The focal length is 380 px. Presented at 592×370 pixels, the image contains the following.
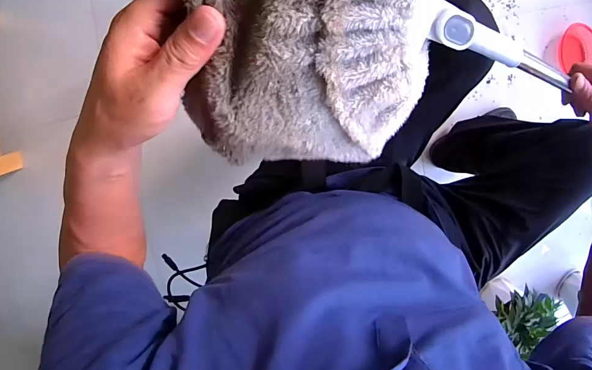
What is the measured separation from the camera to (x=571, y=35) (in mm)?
735

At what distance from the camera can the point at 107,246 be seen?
1.030 feet

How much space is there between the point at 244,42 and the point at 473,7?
38.2cm

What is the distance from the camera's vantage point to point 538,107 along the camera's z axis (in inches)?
34.24

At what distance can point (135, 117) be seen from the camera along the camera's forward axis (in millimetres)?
197

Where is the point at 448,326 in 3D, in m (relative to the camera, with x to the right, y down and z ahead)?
(0.119, 0.115, 0.266)

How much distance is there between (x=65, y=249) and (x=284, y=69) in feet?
0.919

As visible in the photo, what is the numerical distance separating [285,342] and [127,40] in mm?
208

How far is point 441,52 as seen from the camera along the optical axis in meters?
0.362

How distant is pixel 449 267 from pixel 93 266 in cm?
33.3

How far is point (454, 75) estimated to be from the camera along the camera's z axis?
40.5 cm

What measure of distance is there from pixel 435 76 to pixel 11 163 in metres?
1.041

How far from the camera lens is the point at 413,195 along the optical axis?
488mm

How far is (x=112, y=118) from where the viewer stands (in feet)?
0.647

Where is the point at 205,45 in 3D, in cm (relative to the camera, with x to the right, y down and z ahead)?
(-4.7, -7.2, 18.3)

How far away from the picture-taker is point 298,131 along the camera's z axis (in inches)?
9.37

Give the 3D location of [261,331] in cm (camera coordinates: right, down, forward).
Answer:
(-2.1, 10.2, 24.9)

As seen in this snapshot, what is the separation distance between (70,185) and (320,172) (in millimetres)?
304
